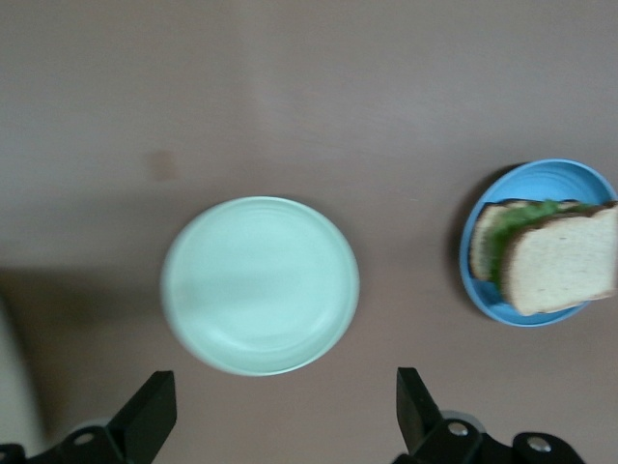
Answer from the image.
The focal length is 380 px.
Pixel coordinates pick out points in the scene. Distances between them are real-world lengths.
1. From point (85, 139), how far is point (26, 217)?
3.9 inches
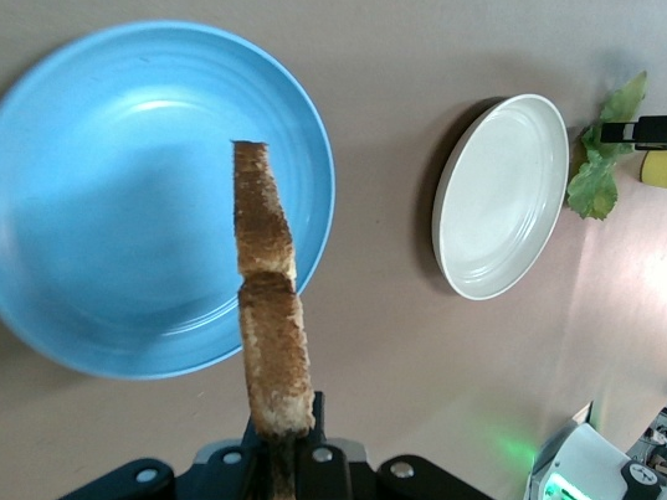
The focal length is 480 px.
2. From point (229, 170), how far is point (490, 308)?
14.7 inches
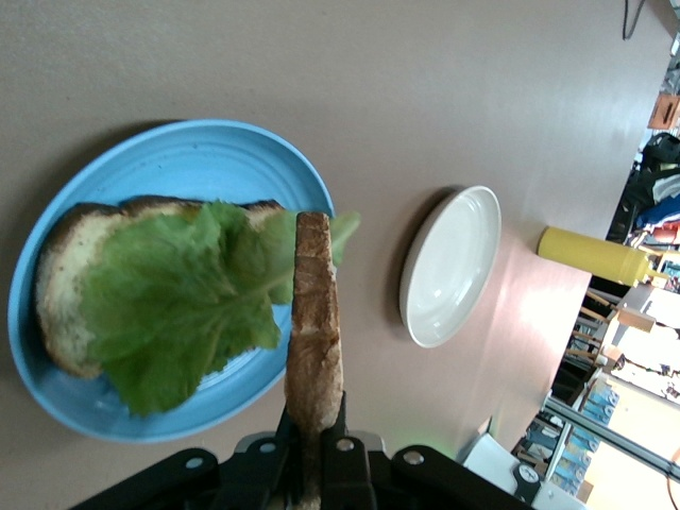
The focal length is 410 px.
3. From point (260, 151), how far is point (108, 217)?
3.8 inches
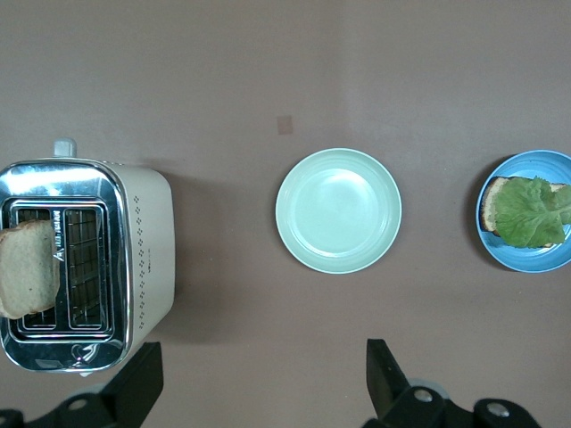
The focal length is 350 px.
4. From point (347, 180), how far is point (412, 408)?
18.8 inches
